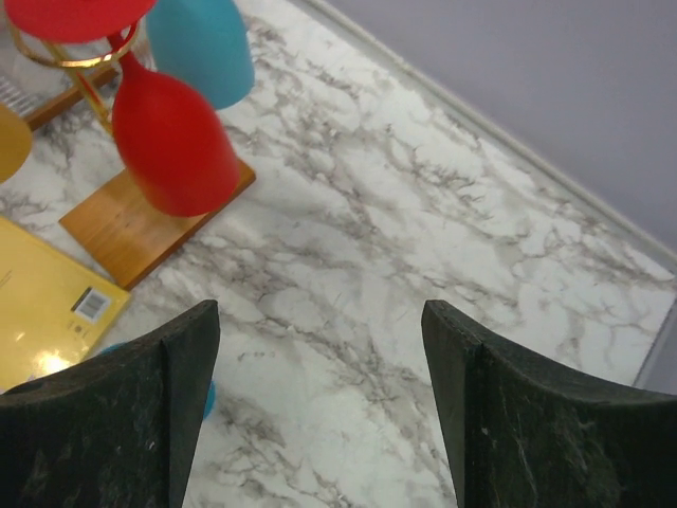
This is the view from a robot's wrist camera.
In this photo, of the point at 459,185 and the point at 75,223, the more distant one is the point at 459,185.
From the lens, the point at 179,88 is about 28 cm away.
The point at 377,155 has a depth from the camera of 59 cm.
